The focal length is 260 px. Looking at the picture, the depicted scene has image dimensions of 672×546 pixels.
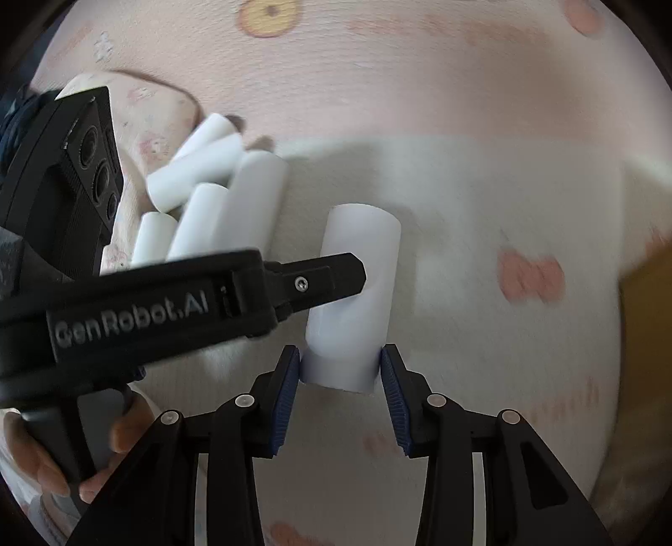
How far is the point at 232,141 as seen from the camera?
21.1 cm

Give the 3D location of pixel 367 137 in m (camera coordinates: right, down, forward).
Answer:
(0.028, -0.135, 0.212)

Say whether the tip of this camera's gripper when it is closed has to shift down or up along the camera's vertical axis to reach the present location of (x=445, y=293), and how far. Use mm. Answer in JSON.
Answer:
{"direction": "up", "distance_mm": 30}

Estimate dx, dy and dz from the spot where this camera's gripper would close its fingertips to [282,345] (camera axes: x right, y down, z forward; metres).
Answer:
(-0.039, 0.008, 0.045)

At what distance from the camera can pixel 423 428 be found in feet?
0.213

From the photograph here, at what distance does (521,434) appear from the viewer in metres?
0.051

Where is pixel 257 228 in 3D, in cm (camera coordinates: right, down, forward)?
(-5.9, -4.0, 18.1)

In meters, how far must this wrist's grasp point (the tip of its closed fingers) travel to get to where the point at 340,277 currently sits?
0.050

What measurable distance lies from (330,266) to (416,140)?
0.174 meters

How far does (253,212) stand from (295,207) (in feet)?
0.132

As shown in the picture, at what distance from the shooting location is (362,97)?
218mm

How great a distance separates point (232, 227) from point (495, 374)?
0.206 meters

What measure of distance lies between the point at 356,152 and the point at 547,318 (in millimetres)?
205

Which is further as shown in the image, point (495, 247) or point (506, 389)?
point (495, 247)

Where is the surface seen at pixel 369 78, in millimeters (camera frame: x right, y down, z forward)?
(34, -212, 204)

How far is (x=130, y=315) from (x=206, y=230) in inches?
6.28

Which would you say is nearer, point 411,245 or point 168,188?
point 411,245

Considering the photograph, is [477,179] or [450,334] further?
[477,179]

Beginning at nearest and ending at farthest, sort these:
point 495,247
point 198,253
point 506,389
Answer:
point 506,389 → point 495,247 → point 198,253

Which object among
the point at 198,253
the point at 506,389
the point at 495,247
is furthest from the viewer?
the point at 198,253

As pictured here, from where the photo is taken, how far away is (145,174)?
21.4 centimetres

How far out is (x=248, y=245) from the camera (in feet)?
0.577

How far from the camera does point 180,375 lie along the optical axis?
18.9 cm

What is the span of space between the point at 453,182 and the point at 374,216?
0.101 metres

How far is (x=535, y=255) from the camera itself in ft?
0.474

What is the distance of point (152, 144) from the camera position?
215mm

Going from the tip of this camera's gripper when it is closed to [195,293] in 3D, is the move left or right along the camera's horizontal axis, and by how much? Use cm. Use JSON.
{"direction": "left", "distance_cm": 3.7}
